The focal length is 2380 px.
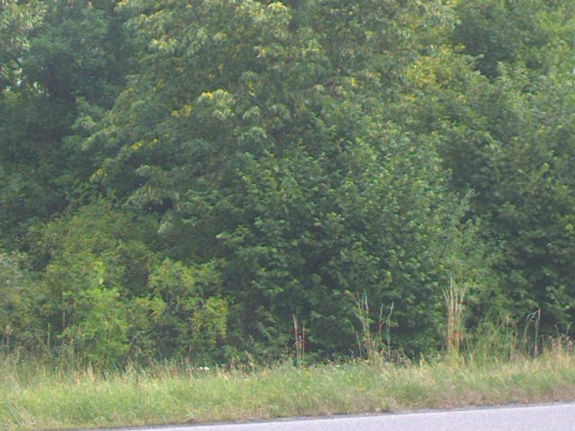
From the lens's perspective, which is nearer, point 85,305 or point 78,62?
point 85,305

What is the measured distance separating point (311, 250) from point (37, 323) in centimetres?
393

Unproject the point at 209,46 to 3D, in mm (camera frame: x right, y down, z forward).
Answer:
(-1013, -2172, 30644)

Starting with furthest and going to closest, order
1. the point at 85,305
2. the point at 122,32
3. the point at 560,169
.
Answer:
1. the point at 122,32
2. the point at 560,169
3. the point at 85,305

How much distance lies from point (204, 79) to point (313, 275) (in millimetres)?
3433

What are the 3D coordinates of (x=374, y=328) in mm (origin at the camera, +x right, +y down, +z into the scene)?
(1074, 1386, 29446)

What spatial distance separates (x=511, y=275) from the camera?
3113 cm

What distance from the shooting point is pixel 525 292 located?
31.2m

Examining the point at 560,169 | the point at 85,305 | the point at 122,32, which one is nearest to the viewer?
the point at 85,305

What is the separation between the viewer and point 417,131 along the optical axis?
101 ft

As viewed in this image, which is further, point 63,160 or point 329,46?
point 63,160

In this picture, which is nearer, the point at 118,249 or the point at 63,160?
the point at 118,249

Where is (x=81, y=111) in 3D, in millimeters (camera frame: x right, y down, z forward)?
(-3222, -1619, 37129)

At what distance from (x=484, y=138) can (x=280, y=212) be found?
365cm

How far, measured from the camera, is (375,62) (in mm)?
32153

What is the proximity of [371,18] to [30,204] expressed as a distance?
22.1 feet

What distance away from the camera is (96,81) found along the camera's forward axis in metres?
36.4

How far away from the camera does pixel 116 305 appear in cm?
2881

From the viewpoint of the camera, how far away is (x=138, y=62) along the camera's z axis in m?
36.7

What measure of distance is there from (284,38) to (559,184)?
4.14m

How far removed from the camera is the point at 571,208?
3168cm

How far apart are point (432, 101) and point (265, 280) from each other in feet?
11.9

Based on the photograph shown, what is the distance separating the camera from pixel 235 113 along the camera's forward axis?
29.9 meters
